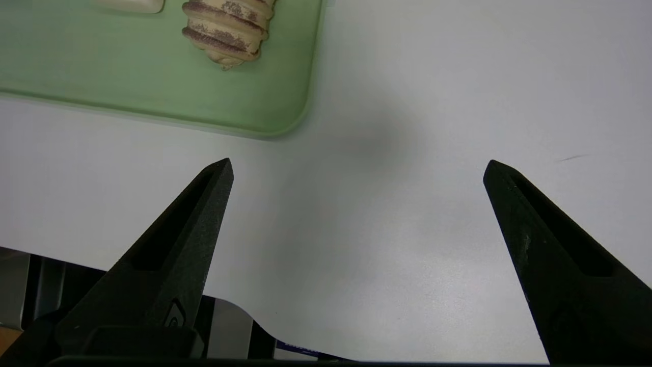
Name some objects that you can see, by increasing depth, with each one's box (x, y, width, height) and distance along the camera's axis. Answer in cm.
- brown striped pastry: [182, 0, 94, 70]; 23.6 cm
- green tray: [0, 0, 324, 137]; 29.1 cm

